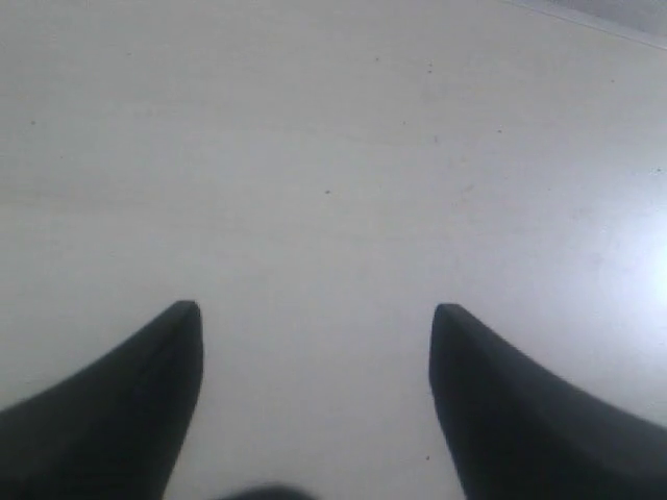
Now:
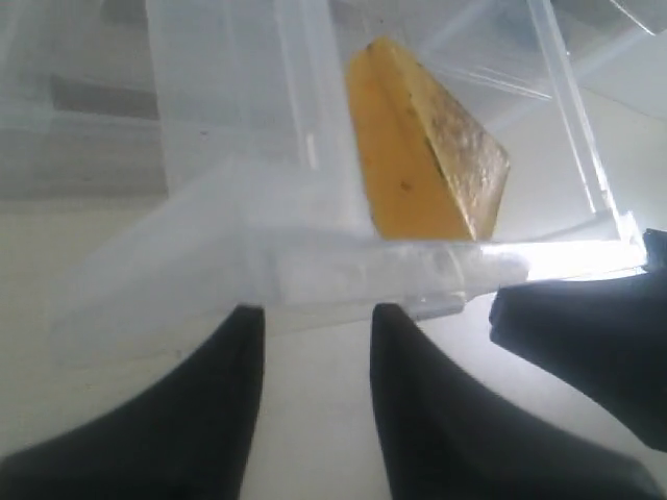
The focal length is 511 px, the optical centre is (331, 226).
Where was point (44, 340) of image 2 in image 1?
[309, 77]
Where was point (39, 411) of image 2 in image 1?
[299, 145]
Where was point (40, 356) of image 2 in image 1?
[304, 92]
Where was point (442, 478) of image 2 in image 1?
on the gripper
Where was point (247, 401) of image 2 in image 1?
on the gripper
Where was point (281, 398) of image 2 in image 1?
[521, 219]
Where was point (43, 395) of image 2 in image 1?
[304, 131]
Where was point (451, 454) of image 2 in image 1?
on the gripper
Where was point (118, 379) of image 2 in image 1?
[370, 141]
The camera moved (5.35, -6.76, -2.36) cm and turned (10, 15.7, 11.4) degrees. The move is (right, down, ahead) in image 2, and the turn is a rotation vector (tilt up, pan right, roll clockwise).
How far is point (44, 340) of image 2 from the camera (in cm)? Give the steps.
Same point in image 1: (309, 77)
Lens distortion: small
Corrected for the turn = (309, 77) rotated by (-10, -15.7, -11.4) degrees = (146, 186)
Disparity in y = 186 - 340 = -154 px
Pixels from centre = 186 - 226 = -40 px
Depth = (focal length × move down - pixels from centre × move ahead) / disparity = (511 × (-6.76) - (-40) × (-2.36)) / (-154) = (-3454.36 - 94.4) / (-154) = -3548.76 / (-154) = 23.0 cm
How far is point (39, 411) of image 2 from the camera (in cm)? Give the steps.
Same point in image 1: (299, 145)
Lens distortion: small
Corrected for the turn = (299, 145) rotated by (-10, -15.7, -11.4) degrees = (147, 255)
Disparity in y = 255 - 411 = -156 px
Pixels from centre = 255 - 226 = 29 px
Depth = (focal length × move down - pixels from centre × move ahead) / disparity = (511 × (-6.76) - 29 × (-2.36)) / (-156) = (-3454.36 - (-68.44)) / (-156) = -3385.92 / (-156) = 21.7 cm
